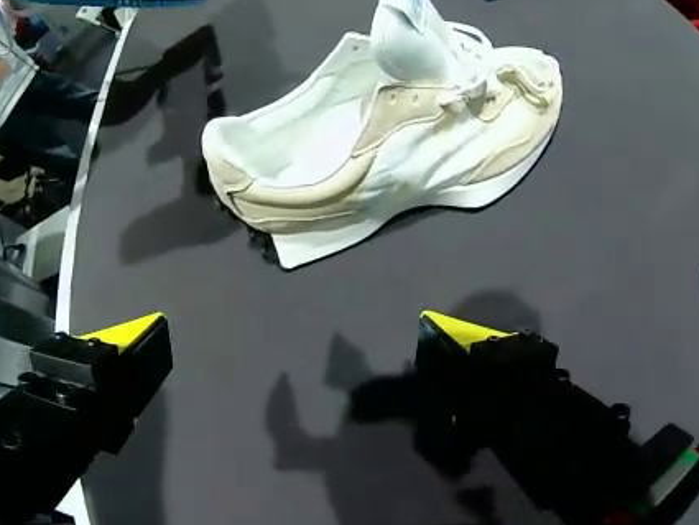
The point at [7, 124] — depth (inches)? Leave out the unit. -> 27.6
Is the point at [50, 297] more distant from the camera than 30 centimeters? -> Yes.
